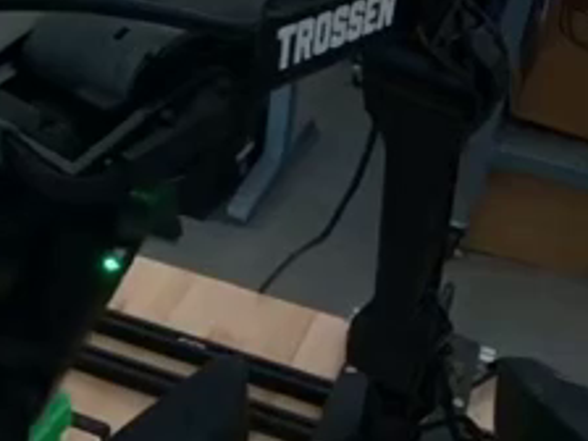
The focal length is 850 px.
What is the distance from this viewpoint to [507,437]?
101 mm

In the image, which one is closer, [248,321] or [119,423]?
[119,423]

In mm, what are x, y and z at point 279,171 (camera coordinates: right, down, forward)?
(-46, -157, 2805)

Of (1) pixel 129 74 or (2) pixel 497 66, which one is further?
(2) pixel 497 66

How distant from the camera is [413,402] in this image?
2.323ft

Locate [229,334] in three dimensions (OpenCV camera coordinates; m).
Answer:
(-0.065, 0.117, 0.869)

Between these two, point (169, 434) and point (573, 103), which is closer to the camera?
point (169, 434)

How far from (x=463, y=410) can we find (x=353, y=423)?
0.099 m

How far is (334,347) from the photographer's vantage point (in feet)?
2.864

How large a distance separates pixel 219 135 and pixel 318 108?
301.8 centimetres

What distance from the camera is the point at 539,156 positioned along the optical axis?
2.362m

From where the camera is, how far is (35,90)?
300 millimetres

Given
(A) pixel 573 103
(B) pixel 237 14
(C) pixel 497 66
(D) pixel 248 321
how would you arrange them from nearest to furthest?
(B) pixel 237 14, (C) pixel 497 66, (D) pixel 248 321, (A) pixel 573 103

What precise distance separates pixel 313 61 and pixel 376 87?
154 millimetres

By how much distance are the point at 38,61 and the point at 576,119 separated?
223.9 centimetres

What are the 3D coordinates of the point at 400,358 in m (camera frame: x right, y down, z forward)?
(0.085, 0.110, 0.675)

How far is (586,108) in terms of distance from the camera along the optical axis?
91.78 inches

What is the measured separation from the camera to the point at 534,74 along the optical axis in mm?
2327

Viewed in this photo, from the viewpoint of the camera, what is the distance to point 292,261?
2459 mm

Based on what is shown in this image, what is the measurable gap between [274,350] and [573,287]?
1901 millimetres

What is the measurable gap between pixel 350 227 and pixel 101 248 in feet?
7.739

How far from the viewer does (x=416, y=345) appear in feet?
2.174

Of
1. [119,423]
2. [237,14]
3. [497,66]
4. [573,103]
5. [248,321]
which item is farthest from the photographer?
[573,103]
